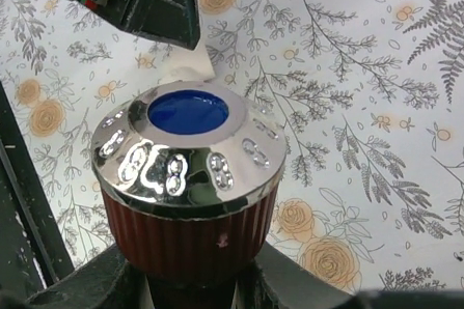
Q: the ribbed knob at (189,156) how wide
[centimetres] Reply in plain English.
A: I'd put it at 3.7 cm.
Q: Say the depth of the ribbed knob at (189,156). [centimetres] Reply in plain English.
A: Roughly 7.4 cm from the viewpoint.
